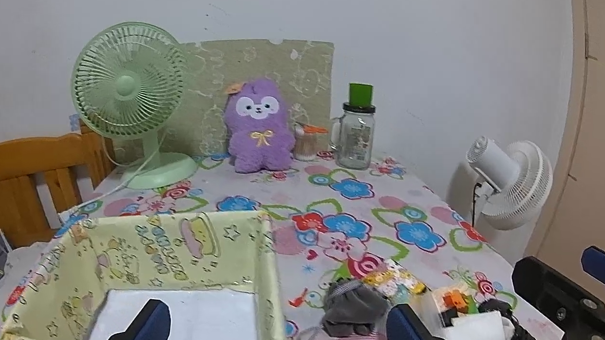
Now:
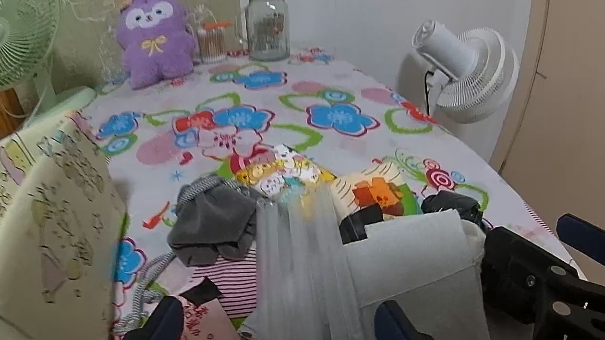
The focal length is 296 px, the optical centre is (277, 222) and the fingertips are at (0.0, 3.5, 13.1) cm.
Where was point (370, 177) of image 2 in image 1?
[452, 289]
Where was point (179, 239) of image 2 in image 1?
[338, 319]
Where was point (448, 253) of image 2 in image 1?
[494, 335]
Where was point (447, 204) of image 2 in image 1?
[493, 307]
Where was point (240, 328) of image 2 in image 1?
out of view
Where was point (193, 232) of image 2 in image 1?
[349, 315]
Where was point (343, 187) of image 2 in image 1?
[437, 295]
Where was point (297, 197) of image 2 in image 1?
[406, 298]
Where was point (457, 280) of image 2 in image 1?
out of view
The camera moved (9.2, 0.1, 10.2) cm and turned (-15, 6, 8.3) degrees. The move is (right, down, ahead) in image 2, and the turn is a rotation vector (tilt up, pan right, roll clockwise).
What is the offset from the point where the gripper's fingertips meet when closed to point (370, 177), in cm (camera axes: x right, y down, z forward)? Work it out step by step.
Same point in image 1: (452, 289)
Lens distortion: too large to triangulate
Estimated depth: about 17.0 cm
Right of the camera: about 5.6 cm
Down from the camera: about -2.7 cm
Offset = (right, down, depth) - fingertips = (5.6, -2.7, 17.0) - (0.0, 3.5, 13.1) = (5.6, -6.2, 3.9) cm
Between the fingers? no
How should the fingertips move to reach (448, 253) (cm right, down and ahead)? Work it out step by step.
Same point in image 1: (494, 335)
Lens distortion: too large to triangulate
Estimated depth: about 12.7 cm
Right of the camera: about 8.4 cm
Down from the camera: about 1.5 cm
Offset = (right, down, depth) - fingertips = (8.4, 1.5, 12.7) - (0.0, 3.5, 13.1) = (8.4, -2.0, -0.4) cm
Between the fingers? no
